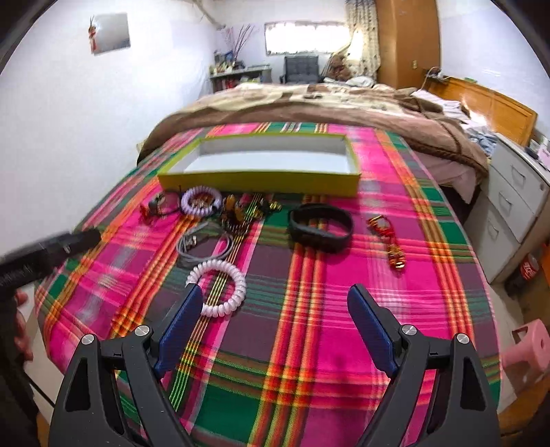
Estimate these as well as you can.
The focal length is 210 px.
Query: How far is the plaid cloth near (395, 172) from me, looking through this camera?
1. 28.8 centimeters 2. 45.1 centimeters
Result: 1
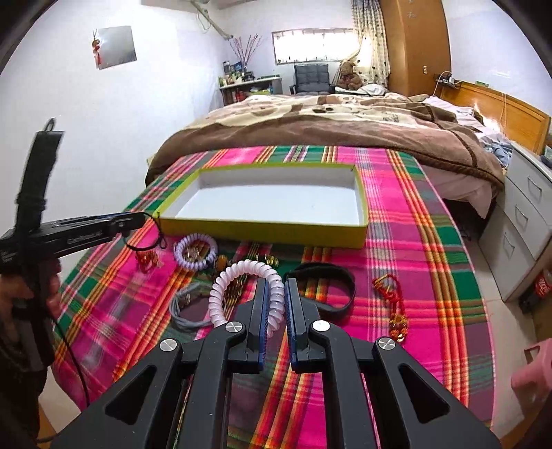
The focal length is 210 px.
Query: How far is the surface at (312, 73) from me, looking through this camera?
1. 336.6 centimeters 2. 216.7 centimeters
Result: 2
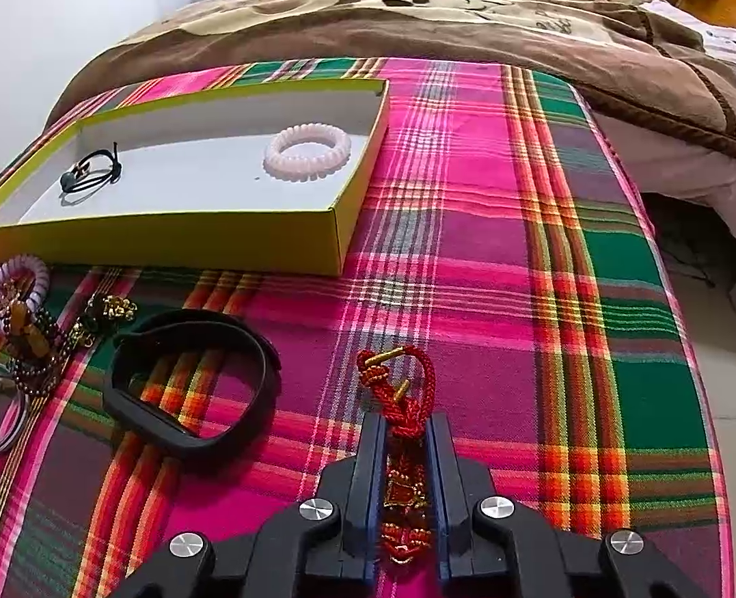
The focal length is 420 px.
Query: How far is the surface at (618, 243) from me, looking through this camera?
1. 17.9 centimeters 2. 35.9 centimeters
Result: 1
